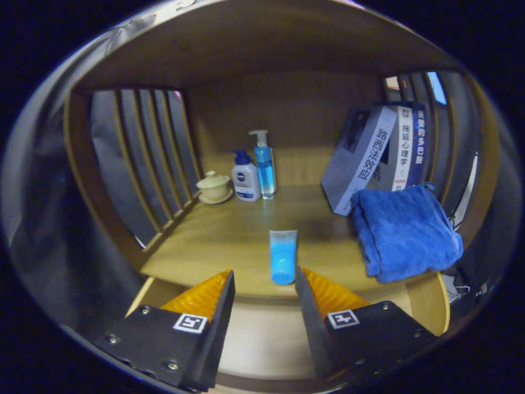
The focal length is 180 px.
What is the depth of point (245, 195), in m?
0.433
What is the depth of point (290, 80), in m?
0.337
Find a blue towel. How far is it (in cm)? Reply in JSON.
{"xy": [409, 238], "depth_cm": 17.4}
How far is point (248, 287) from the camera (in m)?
0.212
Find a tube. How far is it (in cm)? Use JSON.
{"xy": [283, 277], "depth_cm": 20.0}
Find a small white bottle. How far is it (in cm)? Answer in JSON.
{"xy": [244, 173], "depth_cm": 40.1}
